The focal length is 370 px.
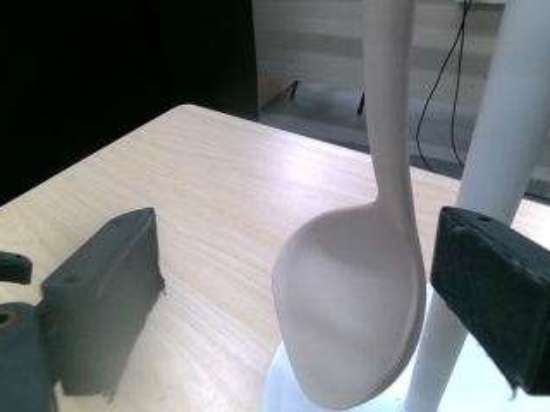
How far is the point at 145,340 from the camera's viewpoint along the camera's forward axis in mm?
316

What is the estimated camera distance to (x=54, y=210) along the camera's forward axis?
0.475 m

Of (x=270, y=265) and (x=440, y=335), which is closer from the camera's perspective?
(x=440, y=335)

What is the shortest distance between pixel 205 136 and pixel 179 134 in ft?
0.156

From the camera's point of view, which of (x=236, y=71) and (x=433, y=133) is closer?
(x=236, y=71)

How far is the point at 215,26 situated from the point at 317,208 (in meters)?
1.025

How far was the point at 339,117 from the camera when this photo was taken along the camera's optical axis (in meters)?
1.861

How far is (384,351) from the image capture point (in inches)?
5.32

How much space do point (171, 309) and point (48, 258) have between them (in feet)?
0.579

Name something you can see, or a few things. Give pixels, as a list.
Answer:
- narrow handle (389, 103)
- spoon (360, 301)

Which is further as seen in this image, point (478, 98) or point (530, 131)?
point (478, 98)

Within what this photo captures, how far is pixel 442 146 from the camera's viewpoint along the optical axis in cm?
155.1

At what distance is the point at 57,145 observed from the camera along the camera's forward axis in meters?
1.086

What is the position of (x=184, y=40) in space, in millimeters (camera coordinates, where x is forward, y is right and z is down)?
(1298, -318, -584)

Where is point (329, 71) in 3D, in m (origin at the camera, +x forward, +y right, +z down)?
(1.569, 0.225, -0.565)

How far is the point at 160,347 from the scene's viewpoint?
310mm

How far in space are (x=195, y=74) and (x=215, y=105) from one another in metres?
0.132

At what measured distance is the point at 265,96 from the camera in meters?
2.055
